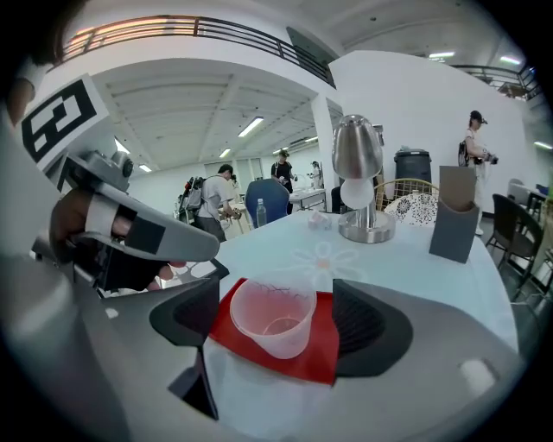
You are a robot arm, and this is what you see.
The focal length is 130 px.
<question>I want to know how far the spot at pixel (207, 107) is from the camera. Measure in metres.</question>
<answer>I'd say 2.00 metres.</answer>
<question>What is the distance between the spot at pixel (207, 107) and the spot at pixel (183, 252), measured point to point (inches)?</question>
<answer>They're about 127 inches apart.</answer>
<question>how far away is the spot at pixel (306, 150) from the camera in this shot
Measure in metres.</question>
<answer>Around 4.91 metres.</answer>
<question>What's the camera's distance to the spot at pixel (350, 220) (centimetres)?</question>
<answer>The depth is 32 centimetres.</answer>
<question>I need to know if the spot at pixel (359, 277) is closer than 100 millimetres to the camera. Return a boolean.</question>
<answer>false</answer>
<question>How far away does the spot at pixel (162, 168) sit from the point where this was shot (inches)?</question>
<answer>It's 165 inches away.</answer>
